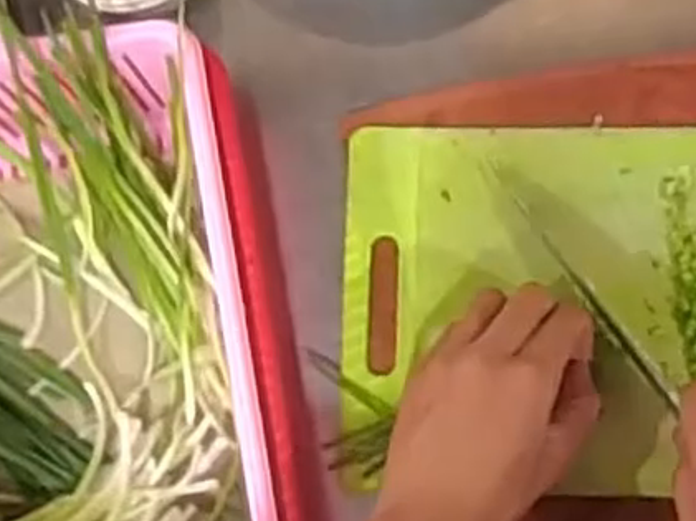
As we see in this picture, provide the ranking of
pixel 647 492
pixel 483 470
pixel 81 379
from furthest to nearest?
pixel 81 379 → pixel 647 492 → pixel 483 470

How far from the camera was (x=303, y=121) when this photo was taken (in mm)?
647

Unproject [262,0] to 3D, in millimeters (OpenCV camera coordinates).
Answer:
(-52, -159, 654)

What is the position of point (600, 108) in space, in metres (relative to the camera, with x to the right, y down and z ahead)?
(0.145, -0.087, 0.587)

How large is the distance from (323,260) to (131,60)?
0.547 feet

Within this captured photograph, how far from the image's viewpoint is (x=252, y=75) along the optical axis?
641 millimetres

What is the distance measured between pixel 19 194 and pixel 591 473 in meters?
0.365

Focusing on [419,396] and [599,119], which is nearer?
[419,396]

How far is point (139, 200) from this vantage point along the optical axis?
586 mm

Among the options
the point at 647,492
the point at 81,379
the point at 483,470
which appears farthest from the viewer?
the point at 81,379

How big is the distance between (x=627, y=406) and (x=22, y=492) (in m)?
0.335

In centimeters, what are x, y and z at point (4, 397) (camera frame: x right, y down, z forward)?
(-18.8, 7.6, 60.7)

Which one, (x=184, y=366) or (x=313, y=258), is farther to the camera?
(x=313, y=258)

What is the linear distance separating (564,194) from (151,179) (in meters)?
0.227

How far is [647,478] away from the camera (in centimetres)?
54.5

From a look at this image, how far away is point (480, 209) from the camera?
587 millimetres

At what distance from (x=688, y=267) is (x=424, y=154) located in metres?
0.162

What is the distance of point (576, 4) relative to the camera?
2.075 feet

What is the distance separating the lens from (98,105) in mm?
568

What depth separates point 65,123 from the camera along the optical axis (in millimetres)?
571

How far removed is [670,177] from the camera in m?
0.566

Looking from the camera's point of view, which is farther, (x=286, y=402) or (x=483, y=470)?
(x=286, y=402)

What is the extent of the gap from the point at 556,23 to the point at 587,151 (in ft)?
0.335
